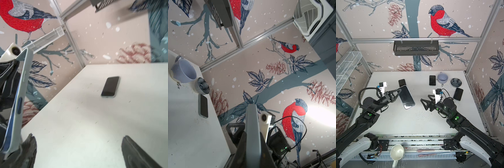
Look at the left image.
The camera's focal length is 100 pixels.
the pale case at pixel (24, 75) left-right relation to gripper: left
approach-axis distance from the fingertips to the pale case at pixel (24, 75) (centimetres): 7.5
